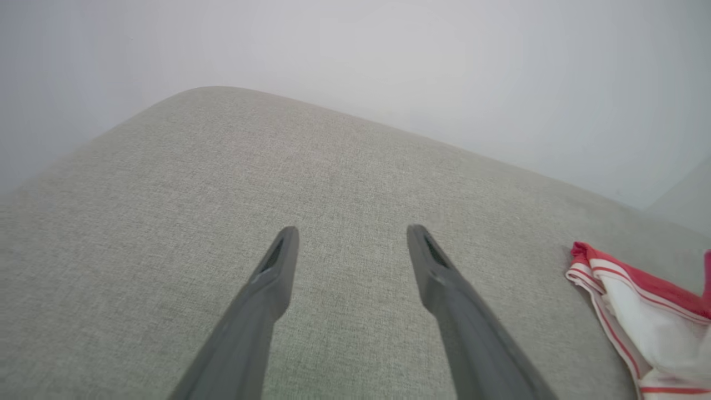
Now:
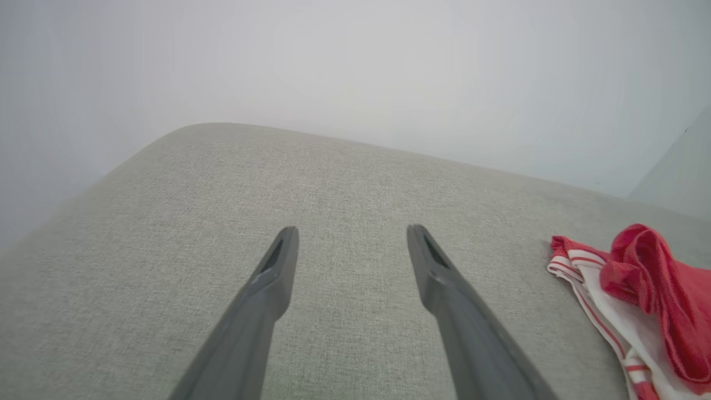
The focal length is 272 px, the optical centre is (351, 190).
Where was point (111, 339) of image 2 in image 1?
[99, 300]
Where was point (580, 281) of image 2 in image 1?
[600, 292]
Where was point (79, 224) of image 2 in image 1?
[77, 176]
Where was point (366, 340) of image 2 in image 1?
[370, 330]
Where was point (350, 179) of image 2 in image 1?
[365, 159]
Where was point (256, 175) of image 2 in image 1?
[267, 145]
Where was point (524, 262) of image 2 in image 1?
[542, 266]
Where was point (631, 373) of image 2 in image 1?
[646, 395]
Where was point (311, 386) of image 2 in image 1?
[307, 373]
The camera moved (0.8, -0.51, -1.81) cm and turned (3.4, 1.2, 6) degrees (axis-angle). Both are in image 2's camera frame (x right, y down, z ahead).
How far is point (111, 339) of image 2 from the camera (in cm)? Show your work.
Same point in image 1: (99, 300)
Lens distortion: too large to triangulate
Depth by eye ≈ 16.5 cm
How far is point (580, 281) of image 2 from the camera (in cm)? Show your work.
Same point in image 1: (600, 292)
Lens distortion: too large to triangulate
Depth by eye ≈ 24.3 cm
